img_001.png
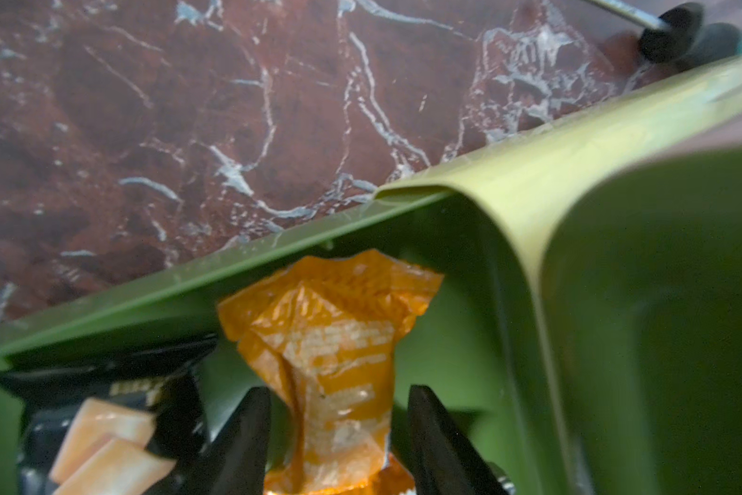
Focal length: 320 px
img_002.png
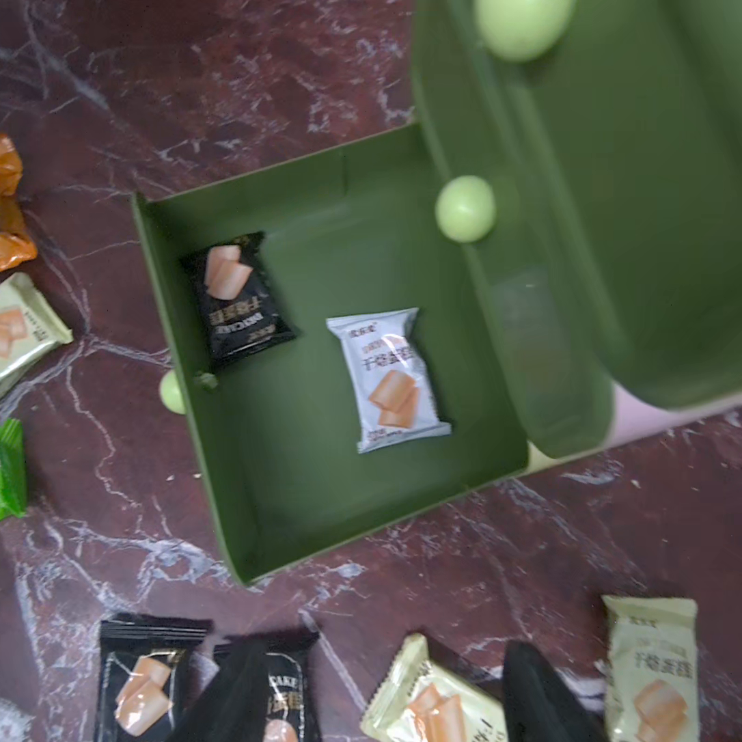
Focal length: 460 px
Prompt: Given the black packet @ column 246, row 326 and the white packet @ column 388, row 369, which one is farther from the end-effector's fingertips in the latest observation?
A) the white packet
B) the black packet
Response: B) the black packet

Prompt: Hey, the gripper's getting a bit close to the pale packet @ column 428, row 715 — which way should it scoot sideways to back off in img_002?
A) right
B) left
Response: B) left

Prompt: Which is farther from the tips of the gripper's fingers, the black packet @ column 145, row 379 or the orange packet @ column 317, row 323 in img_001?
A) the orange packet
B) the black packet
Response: B) the black packet

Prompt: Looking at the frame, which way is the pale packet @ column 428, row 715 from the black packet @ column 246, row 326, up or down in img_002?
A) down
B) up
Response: A) down

